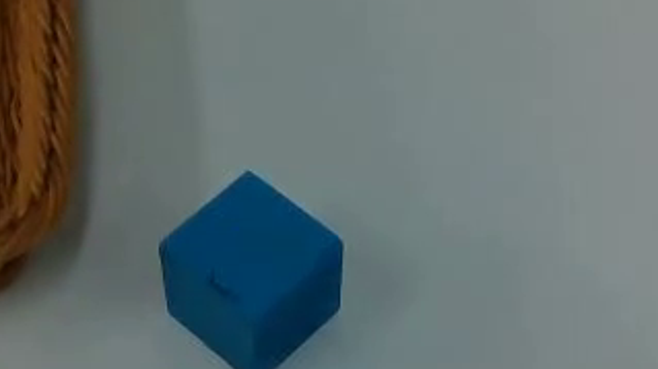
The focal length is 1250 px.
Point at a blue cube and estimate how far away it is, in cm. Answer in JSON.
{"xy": [250, 266], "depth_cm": 45.6}
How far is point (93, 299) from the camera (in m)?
0.509
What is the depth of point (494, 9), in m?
0.595
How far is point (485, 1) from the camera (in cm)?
59.8
